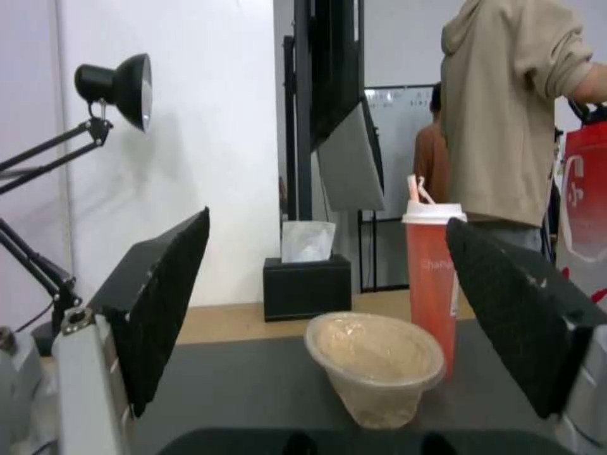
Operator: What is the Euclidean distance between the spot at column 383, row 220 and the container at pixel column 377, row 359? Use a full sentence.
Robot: The distance of the spot at column 383, row 220 from the container at pixel column 377, row 359 is about 2330 mm.
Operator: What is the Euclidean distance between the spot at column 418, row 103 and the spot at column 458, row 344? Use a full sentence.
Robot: The distance of the spot at column 418, row 103 from the spot at column 458, row 344 is about 2450 mm.
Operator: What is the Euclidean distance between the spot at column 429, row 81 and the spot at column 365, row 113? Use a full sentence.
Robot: The distance of the spot at column 429, row 81 from the spot at column 365, row 113 is about 1454 mm.
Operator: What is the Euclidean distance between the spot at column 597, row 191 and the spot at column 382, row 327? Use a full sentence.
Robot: The distance of the spot at column 597, row 191 from the spot at column 382, row 327 is about 384 mm.
